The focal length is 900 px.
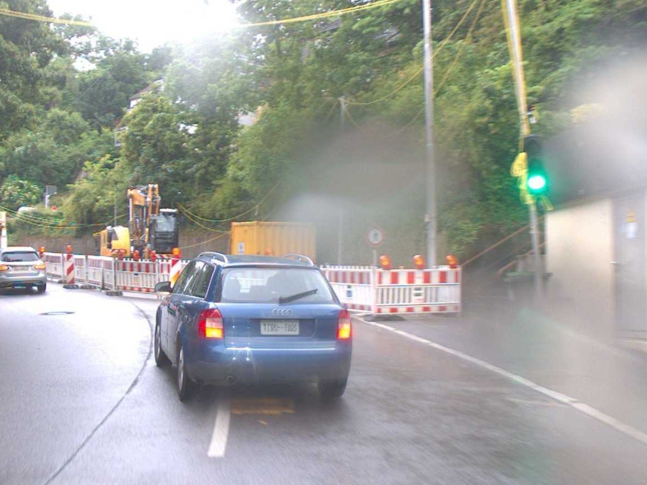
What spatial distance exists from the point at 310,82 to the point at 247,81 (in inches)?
111

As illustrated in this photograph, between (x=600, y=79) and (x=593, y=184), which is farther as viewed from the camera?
(x=600, y=79)

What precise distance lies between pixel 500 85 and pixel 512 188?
2458mm

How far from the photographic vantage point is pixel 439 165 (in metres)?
23.3

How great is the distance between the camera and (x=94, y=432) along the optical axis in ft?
24.4

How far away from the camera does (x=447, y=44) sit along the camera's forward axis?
26206 millimetres

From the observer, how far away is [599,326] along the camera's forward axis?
14.4 meters

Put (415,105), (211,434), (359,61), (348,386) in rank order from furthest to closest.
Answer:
(359,61), (415,105), (348,386), (211,434)

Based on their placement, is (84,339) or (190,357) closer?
(190,357)

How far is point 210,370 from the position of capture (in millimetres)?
7947

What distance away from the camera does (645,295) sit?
13.2 metres

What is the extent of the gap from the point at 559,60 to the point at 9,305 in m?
16.2

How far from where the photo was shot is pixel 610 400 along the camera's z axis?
9.26 m

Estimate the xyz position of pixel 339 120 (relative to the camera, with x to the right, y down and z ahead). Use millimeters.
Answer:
(512, -3953, 30639)

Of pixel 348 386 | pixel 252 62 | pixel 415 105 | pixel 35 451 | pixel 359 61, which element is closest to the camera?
pixel 35 451

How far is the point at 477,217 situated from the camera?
21.9 meters

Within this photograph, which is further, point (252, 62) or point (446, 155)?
point (252, 62)

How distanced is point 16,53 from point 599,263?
1047 centimetres

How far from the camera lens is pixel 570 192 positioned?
15.4 m

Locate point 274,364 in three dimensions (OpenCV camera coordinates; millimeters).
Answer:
(-437, 1027, 7923)

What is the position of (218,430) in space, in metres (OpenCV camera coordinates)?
(-0.88, 1.50, 7.42)

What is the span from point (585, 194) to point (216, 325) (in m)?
8.79

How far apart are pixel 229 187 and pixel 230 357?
3194 cm
